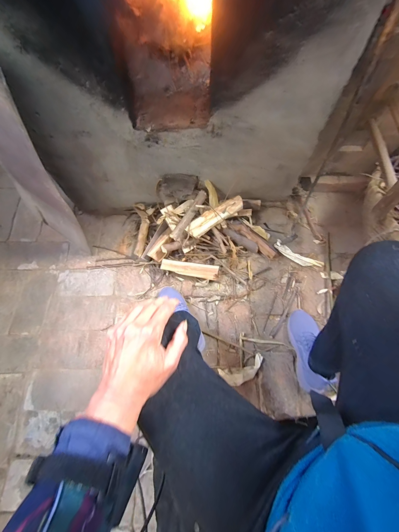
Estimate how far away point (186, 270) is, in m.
0.824
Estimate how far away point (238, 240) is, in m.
0.851
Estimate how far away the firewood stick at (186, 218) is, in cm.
81.6
